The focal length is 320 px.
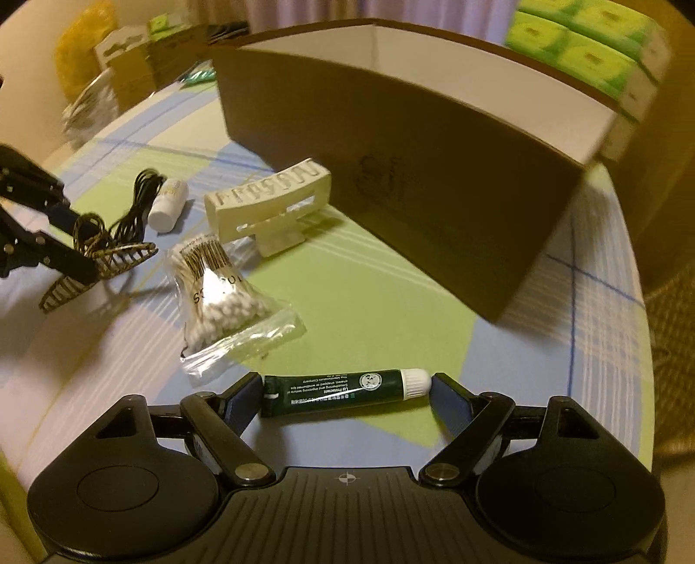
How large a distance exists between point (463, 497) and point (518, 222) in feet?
0.402

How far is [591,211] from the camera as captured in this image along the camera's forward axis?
260mm

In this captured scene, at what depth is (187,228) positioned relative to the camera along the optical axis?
23.9cm

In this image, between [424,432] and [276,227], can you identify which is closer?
[424,432]

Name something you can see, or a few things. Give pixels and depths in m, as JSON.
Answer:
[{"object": "brown box", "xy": [404, 182], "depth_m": 0.172}, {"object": "green lip-balm tube", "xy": [343, 391], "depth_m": 0.130}]

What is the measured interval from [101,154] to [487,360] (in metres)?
0.536

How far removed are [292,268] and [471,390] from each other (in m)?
0.135

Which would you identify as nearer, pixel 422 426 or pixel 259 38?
pixel 422 426

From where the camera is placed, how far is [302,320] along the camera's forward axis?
190 mm

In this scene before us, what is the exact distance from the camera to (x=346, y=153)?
19.3 centimetres

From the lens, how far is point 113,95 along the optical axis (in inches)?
30.52

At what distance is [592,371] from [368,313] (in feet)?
0.515

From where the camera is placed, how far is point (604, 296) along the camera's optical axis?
0.201m

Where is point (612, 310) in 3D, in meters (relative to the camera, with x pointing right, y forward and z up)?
(0.209, 0.193, -0.008)

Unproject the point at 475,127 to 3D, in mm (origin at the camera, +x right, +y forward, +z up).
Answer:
(55, 117, 73)

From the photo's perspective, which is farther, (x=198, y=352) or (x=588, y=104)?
(x=588, y=104)

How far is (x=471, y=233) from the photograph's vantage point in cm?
15.8

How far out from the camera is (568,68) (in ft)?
0.959
